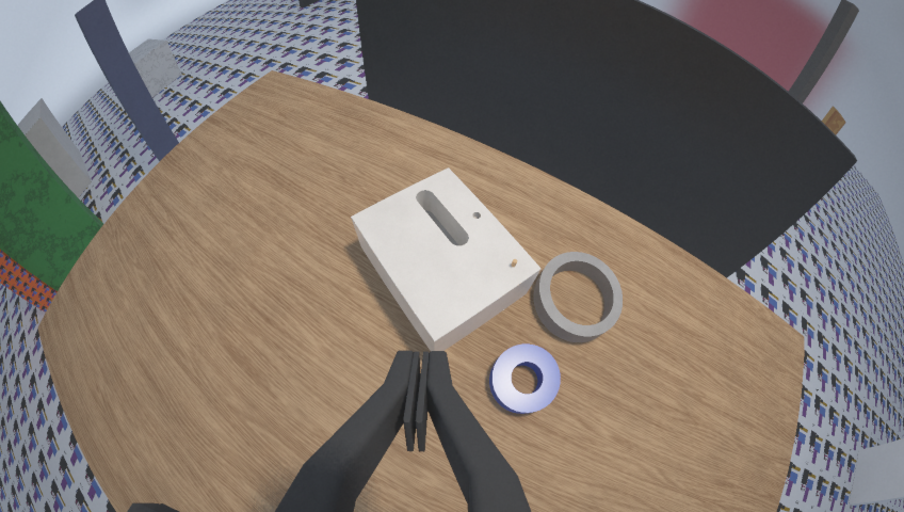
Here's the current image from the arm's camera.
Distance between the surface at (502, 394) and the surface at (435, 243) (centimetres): 15.6
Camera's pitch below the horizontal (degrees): 61
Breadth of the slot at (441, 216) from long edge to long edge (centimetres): 2.0
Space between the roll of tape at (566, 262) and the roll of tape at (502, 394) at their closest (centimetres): 2.8
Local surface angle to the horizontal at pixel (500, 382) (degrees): 0
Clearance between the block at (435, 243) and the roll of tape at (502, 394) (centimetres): 3.8
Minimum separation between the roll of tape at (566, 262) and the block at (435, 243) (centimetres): 0.8
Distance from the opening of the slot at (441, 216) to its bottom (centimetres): 3.7
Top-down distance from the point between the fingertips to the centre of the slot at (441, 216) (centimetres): 17.8
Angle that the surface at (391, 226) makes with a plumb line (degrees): 90
